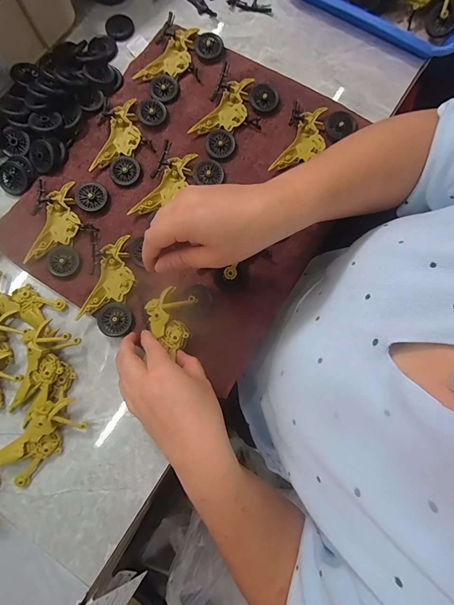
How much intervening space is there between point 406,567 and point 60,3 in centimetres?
67.6

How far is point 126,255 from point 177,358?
13.5cm

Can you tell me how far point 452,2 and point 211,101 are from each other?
336 millimetres

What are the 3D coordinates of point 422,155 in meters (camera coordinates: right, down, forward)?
(0.181, -0.137, 0.289)

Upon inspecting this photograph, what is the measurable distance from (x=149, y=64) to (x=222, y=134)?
14.2cm

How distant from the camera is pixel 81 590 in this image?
0.310 metres

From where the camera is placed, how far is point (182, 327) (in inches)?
13.06

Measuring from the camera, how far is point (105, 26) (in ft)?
1.424

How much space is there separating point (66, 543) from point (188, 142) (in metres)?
0.463

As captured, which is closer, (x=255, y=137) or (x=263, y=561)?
(x=263, y=561)

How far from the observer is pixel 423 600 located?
15.8 cm

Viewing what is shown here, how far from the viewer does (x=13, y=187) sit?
1.268 ft

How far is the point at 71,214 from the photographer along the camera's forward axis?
369mm

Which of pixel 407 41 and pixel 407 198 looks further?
pixel 407 41

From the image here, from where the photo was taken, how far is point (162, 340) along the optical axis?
0.327 meters

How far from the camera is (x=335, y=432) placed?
229 mm

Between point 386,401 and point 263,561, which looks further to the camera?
point 263,561

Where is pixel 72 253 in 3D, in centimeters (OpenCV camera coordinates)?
(-18.0, -5.7, 36.4)

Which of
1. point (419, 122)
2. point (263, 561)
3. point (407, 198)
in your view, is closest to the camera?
point (263, 561)

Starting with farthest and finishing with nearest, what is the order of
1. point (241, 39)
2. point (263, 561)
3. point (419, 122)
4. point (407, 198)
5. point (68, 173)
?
point (241, 39), point (68, 173), point (407, 198), point (419, 122), point (263, 561)

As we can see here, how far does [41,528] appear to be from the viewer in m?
0.319

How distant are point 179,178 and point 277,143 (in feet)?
0.433

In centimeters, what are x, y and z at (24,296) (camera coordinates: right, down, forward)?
(-23.2, -0.7, 35.7)
